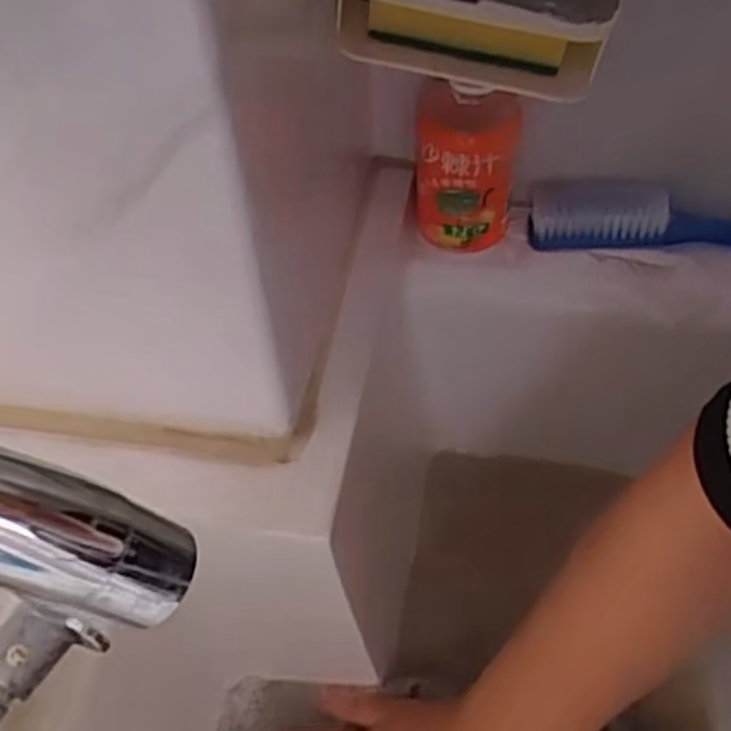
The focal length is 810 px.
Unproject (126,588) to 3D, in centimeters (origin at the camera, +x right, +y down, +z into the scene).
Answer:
(-4.7, 4.4, 16.5)

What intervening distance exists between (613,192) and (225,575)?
0.352m

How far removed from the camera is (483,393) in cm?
62.5

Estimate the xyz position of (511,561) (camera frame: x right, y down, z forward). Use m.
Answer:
(0.113, 0.151, 0.627)

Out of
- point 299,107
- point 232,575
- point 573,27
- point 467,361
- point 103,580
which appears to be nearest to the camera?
point 103,580

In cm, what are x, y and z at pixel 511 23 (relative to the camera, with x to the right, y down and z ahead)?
(6.7, -15.8, 36.0)

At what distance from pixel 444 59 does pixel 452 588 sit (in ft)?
1.255

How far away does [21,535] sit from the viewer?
0.495 feet

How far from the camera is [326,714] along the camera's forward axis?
1.781 ft

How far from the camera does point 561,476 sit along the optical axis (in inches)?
25.68

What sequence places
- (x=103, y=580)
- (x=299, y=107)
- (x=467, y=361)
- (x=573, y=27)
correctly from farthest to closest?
(x=467, y=361)
(x=299, y=107)
(x=573, y=27)
(x=103, y=580)

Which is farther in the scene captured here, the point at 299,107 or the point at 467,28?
the point at 299,107

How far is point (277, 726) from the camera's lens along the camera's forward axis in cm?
54.0

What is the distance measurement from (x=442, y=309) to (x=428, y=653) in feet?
0.806

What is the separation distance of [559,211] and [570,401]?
154mm

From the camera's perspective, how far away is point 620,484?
2.122 feet

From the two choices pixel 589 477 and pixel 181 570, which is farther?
pixel 589 477

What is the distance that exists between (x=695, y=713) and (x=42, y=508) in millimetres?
505

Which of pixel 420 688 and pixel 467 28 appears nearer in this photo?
pixel 467 28

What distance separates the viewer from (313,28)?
403 millimetres

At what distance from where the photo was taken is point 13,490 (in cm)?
15.2

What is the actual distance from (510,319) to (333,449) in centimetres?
19.5

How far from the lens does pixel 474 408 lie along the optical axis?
63.6 centimetres
